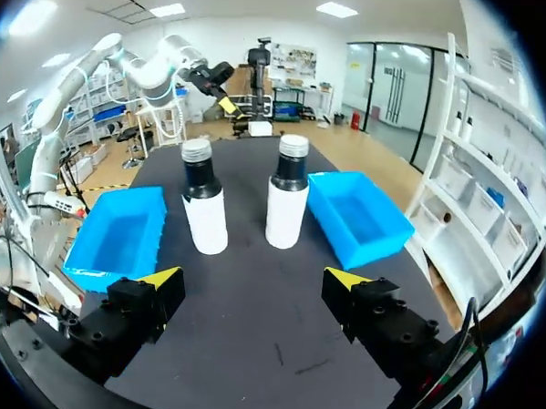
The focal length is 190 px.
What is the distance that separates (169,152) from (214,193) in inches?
21.11

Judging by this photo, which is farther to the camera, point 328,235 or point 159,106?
point 159,106

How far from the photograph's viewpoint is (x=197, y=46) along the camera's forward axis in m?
2.799

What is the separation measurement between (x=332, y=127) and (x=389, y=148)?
1.344m

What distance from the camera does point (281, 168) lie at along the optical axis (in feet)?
0.912

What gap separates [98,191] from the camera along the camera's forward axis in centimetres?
156.5

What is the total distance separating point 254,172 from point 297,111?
397.1 cm

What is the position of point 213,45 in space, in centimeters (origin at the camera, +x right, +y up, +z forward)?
(-119.3, 340.1, 289.9)

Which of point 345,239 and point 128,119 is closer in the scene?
point 345,239

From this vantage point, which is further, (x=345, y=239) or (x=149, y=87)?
(x=149, y=87)

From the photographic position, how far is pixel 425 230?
117.7 cm

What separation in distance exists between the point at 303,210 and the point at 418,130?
3.723 m

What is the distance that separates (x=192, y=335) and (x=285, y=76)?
4.819 metres

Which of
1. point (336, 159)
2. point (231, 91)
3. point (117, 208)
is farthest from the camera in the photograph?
point (231, 91)

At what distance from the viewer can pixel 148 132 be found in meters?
2.319

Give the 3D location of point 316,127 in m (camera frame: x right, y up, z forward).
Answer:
(0.927, 1.613, 3.735)

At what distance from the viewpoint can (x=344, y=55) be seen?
3627 mm

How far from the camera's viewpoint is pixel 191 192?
0.251m

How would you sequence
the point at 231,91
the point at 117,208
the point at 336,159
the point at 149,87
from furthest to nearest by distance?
1. the point at 231,91
2. the point at 336,159
3. the point at 149,87
4. the point at 117,208

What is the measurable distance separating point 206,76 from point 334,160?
7.795 feet

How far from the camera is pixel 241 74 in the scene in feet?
10.587

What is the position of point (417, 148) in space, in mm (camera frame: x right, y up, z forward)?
(2672, 1005, 2689)

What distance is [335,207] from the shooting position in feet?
1.501
